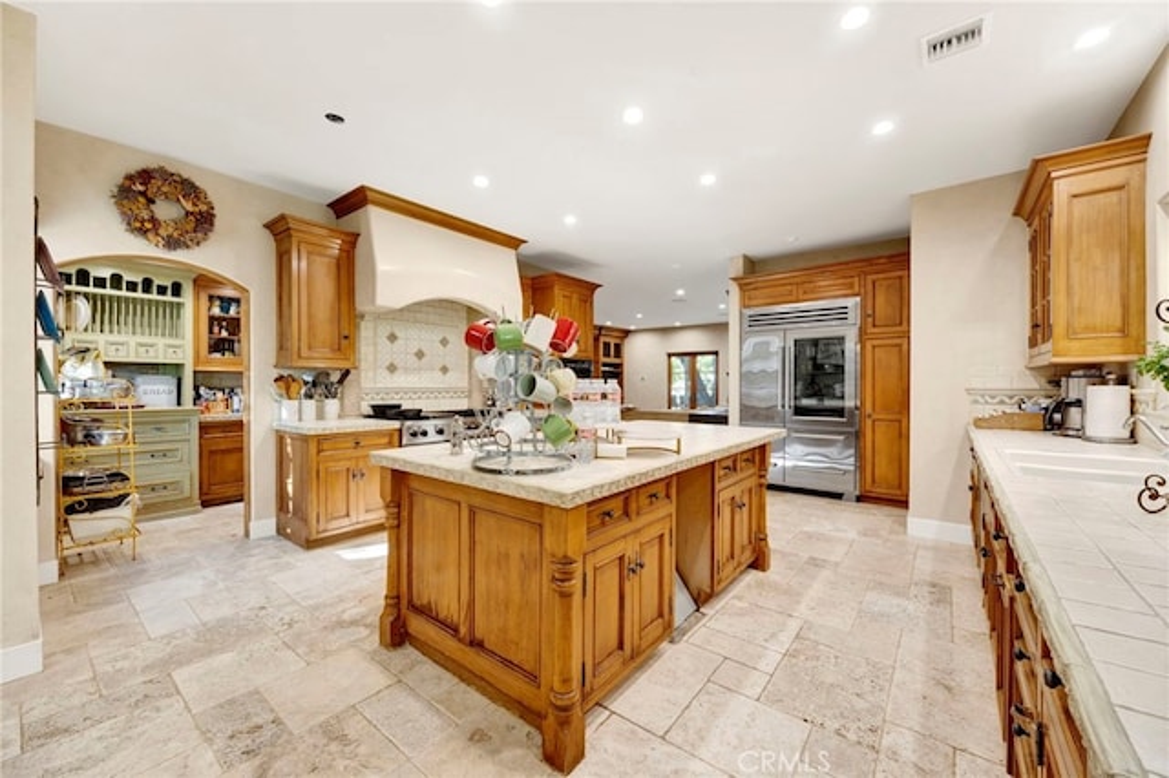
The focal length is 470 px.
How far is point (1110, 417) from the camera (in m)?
2.531
